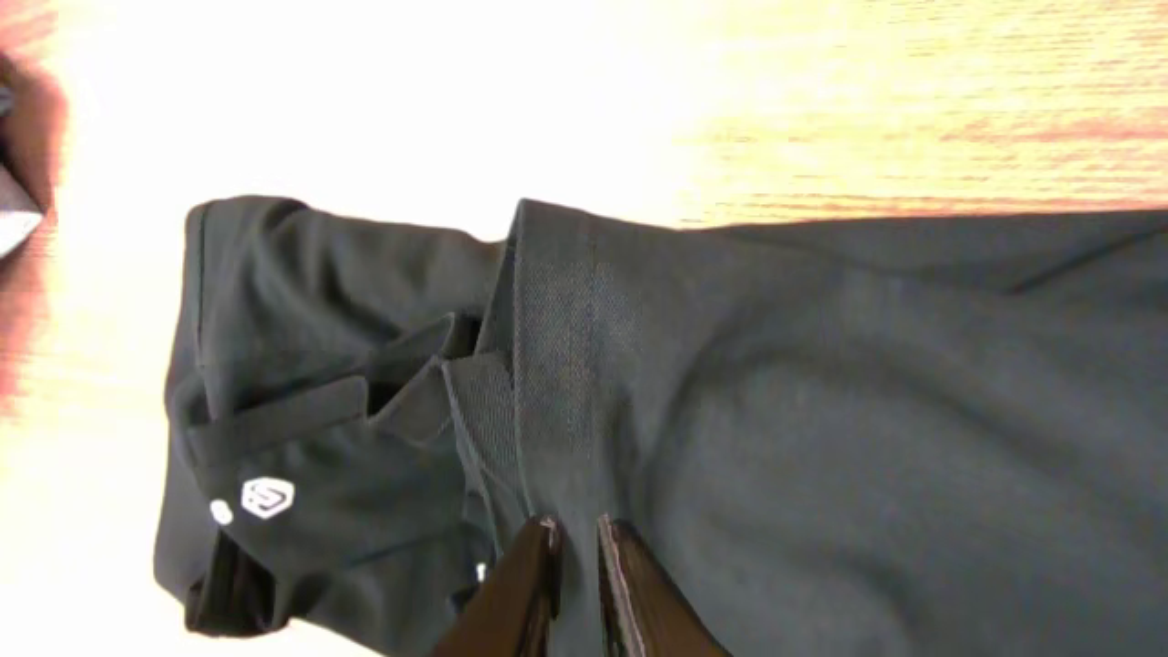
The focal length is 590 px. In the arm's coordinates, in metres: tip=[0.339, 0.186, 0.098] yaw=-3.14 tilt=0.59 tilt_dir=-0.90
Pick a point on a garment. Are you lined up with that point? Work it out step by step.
Garment: at (849, 398)
Where the gripper would land: (707, 441)
Gap right in the picture ≈ 0.043 m
Gap up in the picture ≈ 0.016 m
Picture right, in the arm's axes = (cos(yaw), sin(yaw)) = (cos(-3.14), sin(-3.14)) = (-1.000, -0.002)
Picture up, in the arm's axes = (-sin(yaw), cos(yaw)) = (0.002, -1.000)
Move = gap right · picture right + gap up · picture up = 0.043 · (-1.000, -0.002) + 0.016 · (0.002, -1.000) = (-0.043, -0.016) m
Target = tip + move = (0.339, 0.186) + (-0.043, -0.016) = (0.296, 0.170) m
Length of the move = √((-0.043)² + (-0.016)²) = 0.046 m
Lined up (within 0.02 m)? 0.046 ≥ 0.02, so no
